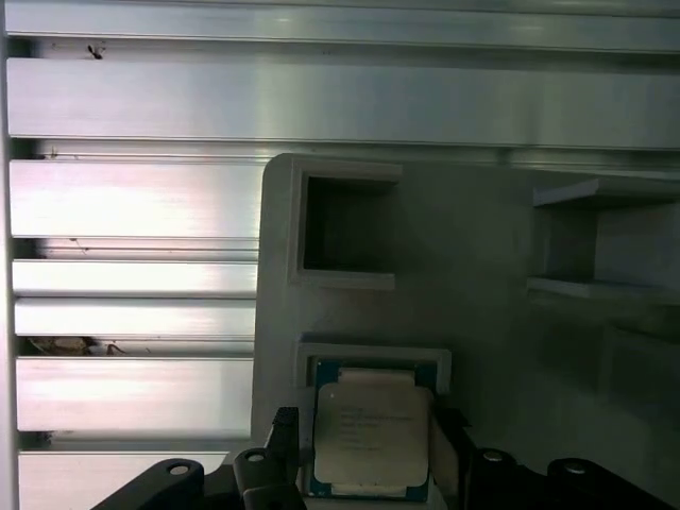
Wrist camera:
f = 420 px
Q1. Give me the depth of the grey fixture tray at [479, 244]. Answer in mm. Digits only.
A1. 166

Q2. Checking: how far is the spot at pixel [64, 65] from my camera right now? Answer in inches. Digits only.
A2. 6.5

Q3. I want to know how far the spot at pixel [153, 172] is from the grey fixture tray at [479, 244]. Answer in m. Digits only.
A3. 0.133

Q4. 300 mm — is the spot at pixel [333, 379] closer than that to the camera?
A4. Yes.

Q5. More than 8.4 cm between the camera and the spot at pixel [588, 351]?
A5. Yes.

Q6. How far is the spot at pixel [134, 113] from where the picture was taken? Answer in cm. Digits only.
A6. 16.7

